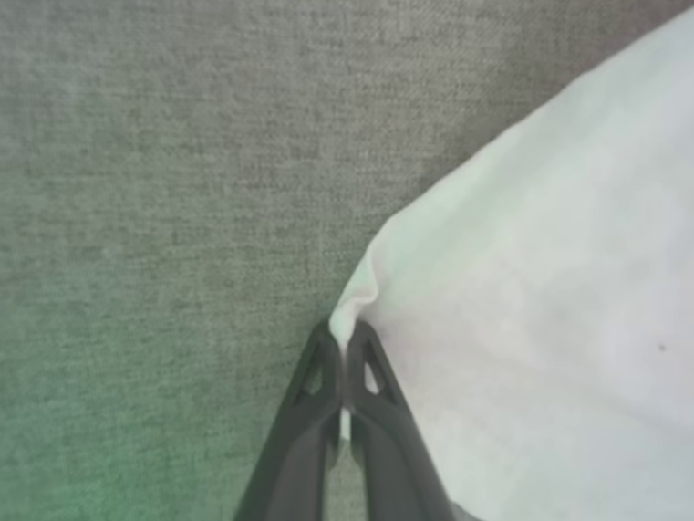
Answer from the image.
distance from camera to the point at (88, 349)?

I'd estimate 7.6 centimeters.

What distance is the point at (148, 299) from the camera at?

Roughly 7.7 centimeters from the viewpoint.

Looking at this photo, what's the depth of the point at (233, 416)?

Estimated at 8.5 centimeters.

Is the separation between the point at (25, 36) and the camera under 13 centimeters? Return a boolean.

true

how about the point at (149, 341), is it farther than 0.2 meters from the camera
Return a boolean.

false

